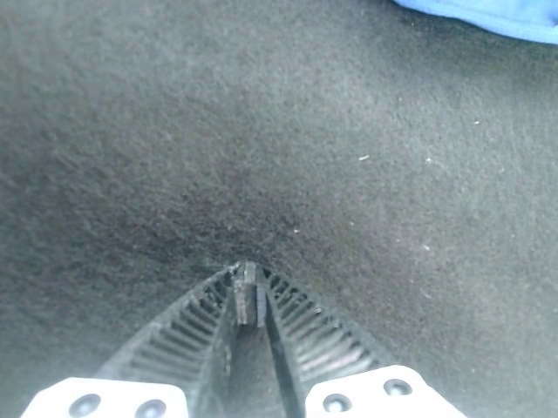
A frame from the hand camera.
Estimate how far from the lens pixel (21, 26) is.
0.116 metres
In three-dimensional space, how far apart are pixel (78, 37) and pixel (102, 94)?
0.018 metres
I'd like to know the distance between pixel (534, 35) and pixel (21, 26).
0.167 metres
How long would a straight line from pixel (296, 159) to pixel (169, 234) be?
0.046 metres
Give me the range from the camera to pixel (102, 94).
0.119 metres
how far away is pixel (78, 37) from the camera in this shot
0.118 metres
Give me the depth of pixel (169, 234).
0.120 metres
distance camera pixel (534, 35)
0.138 metres
